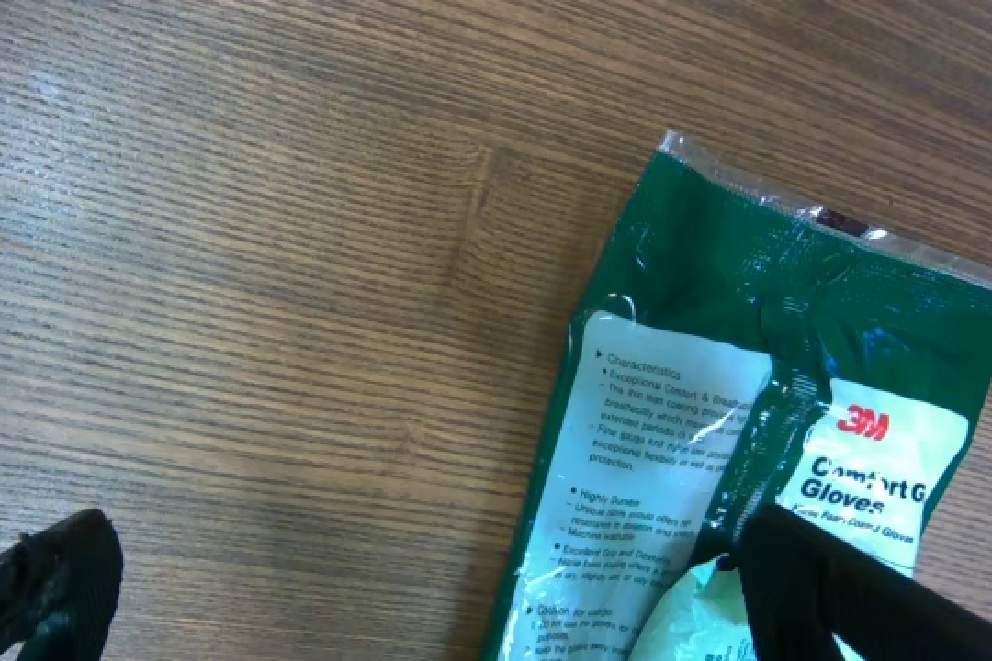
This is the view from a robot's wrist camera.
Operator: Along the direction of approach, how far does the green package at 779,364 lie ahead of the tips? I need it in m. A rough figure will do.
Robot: 0.07 meters
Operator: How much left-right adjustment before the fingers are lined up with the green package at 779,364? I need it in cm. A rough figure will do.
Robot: right by 9 centimeters
